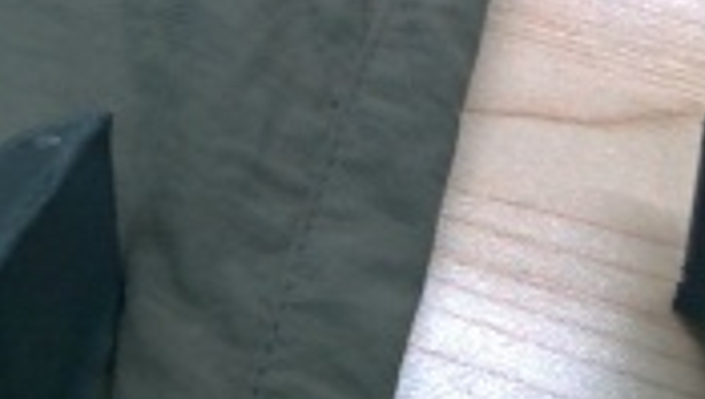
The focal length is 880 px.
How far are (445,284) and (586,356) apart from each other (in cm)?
1.8

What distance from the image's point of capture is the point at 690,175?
115mm

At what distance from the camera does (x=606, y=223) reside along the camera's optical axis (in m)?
0.112

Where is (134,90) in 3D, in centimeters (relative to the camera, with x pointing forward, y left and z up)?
(11.9, 3.0, 1.5)

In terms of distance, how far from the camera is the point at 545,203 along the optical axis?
0.371 feet

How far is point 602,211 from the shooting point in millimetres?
112

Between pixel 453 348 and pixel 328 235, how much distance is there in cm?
2.0

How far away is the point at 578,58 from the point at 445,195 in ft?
0.096

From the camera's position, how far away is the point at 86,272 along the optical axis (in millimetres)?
84

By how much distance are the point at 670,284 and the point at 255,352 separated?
0.051 m

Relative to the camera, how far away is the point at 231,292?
107 mm

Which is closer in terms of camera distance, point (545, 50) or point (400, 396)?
point (400, 396)

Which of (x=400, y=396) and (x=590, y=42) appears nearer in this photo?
(x=400, y=396)

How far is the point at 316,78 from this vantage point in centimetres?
11.9

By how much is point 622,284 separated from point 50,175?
0.068m

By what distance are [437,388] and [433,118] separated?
1.38 inches

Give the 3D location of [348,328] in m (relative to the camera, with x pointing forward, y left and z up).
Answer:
(0.105, 0.001, -0.015)

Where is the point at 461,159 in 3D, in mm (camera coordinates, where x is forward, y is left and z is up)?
(116, -14, 5)

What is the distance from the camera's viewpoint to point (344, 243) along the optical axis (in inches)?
4.31

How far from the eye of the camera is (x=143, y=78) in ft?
0.393
